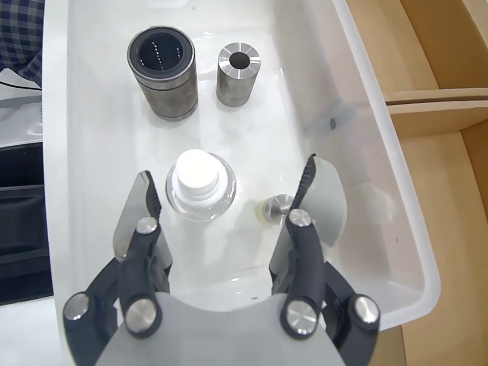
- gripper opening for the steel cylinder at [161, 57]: 5 centimeters
